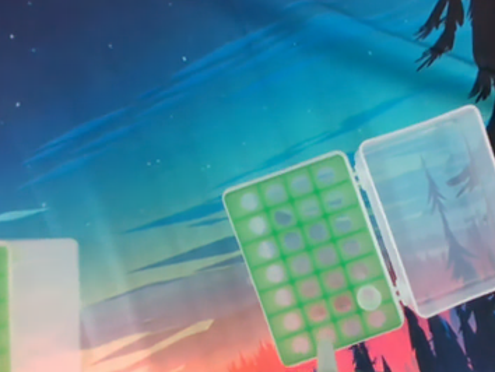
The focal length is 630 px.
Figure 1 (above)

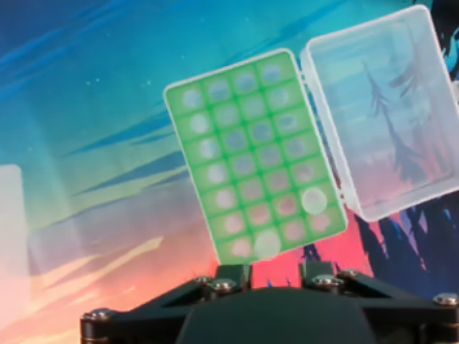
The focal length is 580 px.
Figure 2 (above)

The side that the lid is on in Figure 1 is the right.
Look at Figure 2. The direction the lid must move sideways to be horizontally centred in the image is left.
